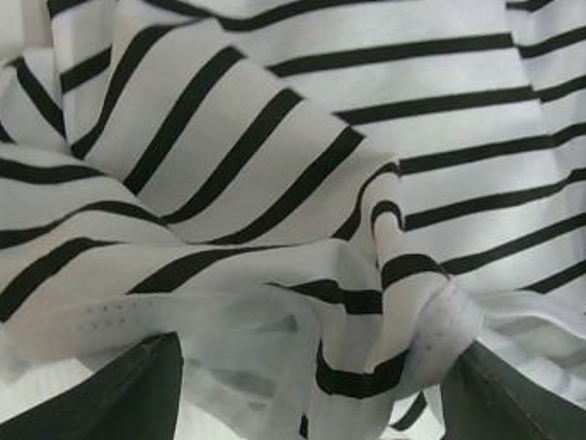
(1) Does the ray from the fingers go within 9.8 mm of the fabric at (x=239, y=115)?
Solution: No
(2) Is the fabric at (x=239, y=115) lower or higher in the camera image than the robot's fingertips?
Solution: In the camera image, the fabric at (x=239, y=115) appears higher than the robot's fingertips.
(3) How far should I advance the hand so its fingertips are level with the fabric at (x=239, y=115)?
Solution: Around 67 mm to go.
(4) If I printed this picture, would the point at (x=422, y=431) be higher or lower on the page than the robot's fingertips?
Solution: In the picture, the point at (x=422, y=431) appears lower than the robot's fingertips.
